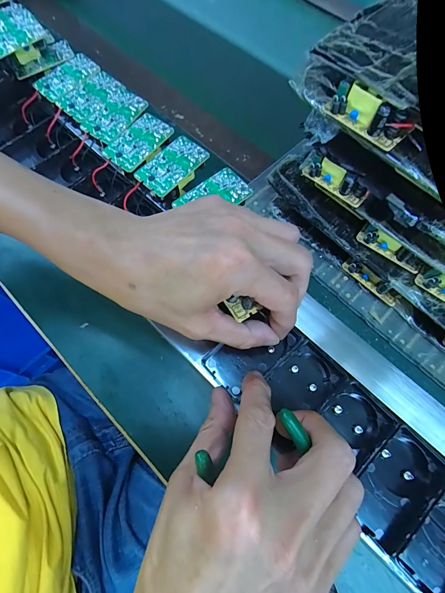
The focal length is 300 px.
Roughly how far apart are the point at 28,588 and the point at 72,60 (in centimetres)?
51.2

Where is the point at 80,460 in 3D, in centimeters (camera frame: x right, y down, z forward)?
(-16.4, 19.0, 35.1)

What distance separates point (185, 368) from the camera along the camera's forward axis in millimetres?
300

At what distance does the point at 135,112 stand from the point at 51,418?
371 mm

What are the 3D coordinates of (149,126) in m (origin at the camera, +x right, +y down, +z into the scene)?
(-0.070, -0.162, 0.289)

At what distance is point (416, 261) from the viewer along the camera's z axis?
0.918 ft

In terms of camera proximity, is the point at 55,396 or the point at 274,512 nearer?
the point at 274,512

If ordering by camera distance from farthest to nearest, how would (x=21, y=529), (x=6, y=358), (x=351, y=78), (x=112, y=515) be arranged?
1. (x=6, y=358)
2. (x=112, y=515)
3. (x=21, y=529)
4. (x=351, y=78)

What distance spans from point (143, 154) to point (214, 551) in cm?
29.2

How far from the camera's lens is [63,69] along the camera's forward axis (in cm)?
31.6

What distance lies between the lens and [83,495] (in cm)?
34.5

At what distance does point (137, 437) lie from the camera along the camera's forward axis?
278mm

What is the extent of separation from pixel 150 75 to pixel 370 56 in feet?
1.143

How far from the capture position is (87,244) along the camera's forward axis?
0.181 meters

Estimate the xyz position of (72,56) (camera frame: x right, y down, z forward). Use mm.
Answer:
(-159, -254, 320)

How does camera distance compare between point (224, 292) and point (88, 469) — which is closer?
point (224, 292)

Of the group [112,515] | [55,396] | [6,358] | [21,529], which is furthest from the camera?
[6,358]

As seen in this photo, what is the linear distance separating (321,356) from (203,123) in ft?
1.176

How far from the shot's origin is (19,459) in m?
0.322

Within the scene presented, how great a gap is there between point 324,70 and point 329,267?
0.587ft

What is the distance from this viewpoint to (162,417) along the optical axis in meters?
0.283

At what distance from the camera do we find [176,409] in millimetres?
285
